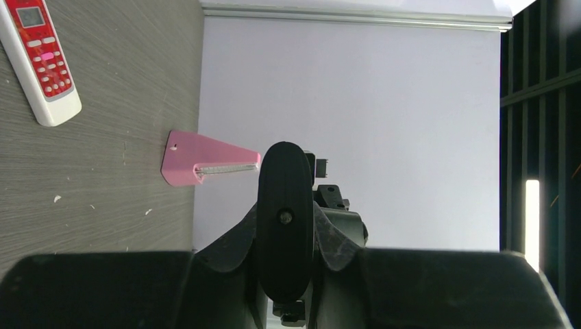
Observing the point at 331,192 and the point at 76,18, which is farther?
the point at 76,18

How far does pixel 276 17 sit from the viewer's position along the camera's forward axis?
0.894m

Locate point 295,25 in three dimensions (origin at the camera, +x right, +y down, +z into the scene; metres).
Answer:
(0.016, -0.426, 0.900)

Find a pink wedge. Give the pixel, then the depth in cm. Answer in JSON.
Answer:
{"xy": [206, 160], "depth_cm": 62.9}

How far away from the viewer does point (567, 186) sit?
1.940m

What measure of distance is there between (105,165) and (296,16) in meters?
0.709

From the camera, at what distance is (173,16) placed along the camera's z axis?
0.644 m

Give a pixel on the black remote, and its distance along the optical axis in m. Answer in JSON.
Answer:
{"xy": [284, 206], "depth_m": 0.077}

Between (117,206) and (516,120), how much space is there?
9.712 feet

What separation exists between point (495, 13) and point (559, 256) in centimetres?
195.5

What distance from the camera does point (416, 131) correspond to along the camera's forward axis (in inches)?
35.22

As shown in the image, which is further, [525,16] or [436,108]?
[525,16]

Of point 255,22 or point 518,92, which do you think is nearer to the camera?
point 255,22

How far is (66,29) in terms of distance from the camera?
338 mm

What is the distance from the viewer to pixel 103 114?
0.414 m

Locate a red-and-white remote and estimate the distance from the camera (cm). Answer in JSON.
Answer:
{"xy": [40, 62], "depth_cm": 28.5}

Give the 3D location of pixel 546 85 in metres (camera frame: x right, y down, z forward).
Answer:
(1.830, -0.571, 2.092)

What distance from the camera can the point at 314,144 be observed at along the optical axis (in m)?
0.887

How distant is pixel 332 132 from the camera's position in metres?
0.890

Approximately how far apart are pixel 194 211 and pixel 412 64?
2.595 ft
